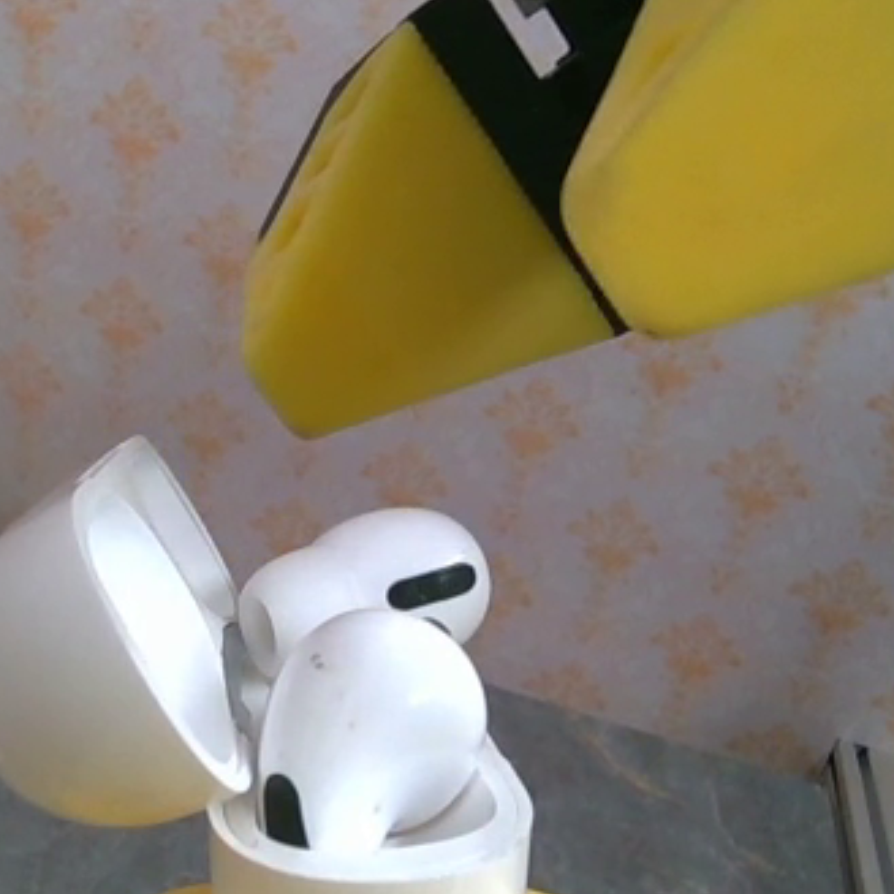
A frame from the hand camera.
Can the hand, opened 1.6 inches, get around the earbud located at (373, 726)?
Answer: yes
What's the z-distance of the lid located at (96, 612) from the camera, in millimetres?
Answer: It's roughly 74 millimetres from the lens.
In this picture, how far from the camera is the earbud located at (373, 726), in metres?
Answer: Maybe 0.074 metres.
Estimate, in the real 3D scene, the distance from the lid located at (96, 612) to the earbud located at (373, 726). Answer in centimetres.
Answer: About 2.1 centimetres apart.
